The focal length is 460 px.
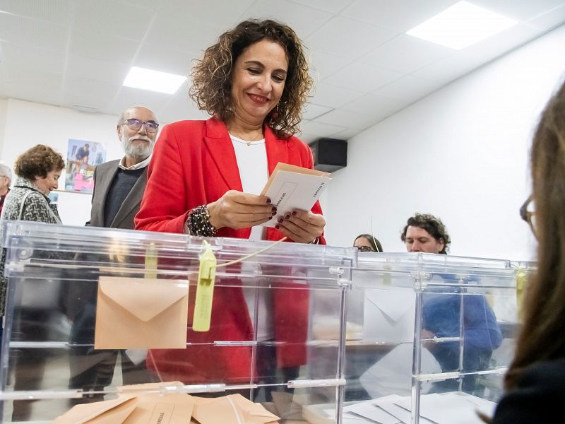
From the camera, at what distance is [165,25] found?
333 centimetres

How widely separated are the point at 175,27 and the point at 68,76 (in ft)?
5.18

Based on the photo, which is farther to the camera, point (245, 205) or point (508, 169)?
point (508, 169)

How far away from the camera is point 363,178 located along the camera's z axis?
553 cm

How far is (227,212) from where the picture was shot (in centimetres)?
83

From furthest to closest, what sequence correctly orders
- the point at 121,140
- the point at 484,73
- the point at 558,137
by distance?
the point at 484,73
the point at 121,140
the point at 558,137

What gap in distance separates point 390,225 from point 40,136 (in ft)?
12.9

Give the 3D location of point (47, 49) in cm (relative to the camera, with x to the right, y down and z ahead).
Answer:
(-193, -134, 382)

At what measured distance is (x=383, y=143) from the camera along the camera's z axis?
5160 mm

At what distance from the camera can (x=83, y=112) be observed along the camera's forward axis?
17.4 feet

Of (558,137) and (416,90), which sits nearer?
(558,137)

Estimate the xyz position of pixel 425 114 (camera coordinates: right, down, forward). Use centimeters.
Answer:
(138, -94, 448)

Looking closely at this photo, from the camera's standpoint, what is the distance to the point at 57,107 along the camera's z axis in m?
5.18

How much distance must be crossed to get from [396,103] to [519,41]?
142cm

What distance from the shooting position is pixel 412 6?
2996mm

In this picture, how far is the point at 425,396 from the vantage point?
758 mm

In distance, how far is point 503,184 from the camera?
359cm

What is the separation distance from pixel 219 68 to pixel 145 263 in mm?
687

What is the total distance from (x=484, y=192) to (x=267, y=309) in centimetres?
349

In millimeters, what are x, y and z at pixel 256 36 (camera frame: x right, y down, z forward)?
(-66, -434, 1146)

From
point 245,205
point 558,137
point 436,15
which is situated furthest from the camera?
point 436,15

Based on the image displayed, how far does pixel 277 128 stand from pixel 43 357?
82 cm

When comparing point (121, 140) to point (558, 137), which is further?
point (121, 140)
